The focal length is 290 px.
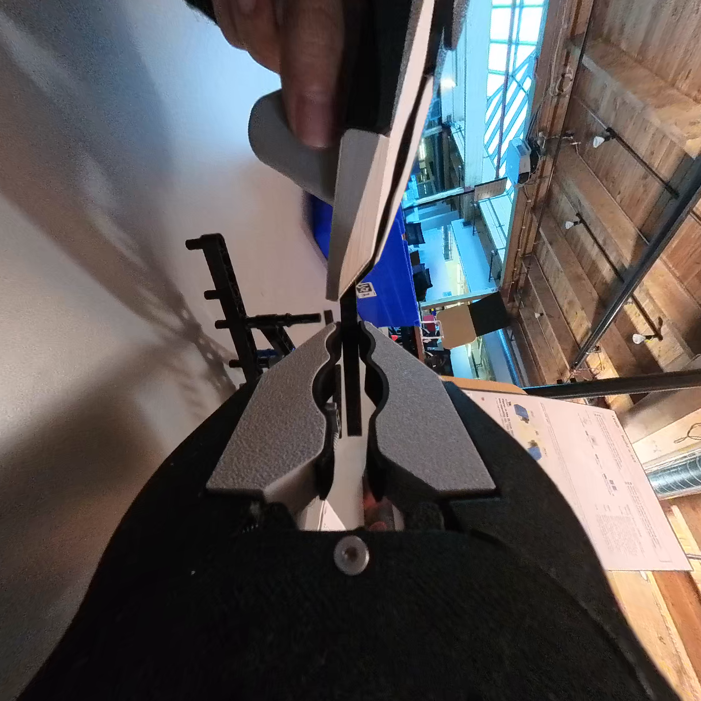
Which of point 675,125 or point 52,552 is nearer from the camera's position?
point 52,552

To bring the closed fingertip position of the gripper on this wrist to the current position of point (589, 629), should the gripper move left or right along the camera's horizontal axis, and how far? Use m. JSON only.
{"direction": "right", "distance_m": 0.035}

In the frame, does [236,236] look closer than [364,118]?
No

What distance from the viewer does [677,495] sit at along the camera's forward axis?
2.664 meters

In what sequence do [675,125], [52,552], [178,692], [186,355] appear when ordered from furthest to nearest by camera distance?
[675,125], [186,355], [52,552], [178,692]

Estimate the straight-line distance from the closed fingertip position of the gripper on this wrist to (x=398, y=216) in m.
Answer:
0.470

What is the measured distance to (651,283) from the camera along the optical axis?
323.6 centimetres

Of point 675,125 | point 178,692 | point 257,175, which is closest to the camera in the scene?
point 178,692

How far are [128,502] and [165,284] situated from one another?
9.2 centimetres

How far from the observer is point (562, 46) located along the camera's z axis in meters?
3.802

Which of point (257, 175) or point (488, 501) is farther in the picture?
point (257, 175)

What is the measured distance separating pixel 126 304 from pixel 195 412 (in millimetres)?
57

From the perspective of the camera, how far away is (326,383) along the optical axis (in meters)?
0.102

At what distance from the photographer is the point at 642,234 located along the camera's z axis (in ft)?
11.511

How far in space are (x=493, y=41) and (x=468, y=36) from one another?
16.88 inches

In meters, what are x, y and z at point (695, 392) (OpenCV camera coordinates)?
(2.856, 0.346, 2.436)

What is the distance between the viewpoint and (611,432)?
60.5 cm

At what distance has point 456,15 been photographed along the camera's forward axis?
112 mm

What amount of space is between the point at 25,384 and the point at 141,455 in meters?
0.045

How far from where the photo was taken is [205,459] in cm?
6.9

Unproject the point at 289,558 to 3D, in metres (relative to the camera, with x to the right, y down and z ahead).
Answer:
(-0.010, 0.035, 0.049)

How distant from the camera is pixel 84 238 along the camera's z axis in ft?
0.351

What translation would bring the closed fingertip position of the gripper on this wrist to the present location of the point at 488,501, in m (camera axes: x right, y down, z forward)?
(0.029, 0.046, -0.091)

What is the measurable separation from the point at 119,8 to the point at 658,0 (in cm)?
514.9

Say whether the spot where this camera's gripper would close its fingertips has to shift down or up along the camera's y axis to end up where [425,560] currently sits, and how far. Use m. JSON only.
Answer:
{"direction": "down", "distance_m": 0.050}

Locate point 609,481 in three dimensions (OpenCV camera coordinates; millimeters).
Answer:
(471, 239, 536)

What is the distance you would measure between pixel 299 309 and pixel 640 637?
261.19 inches
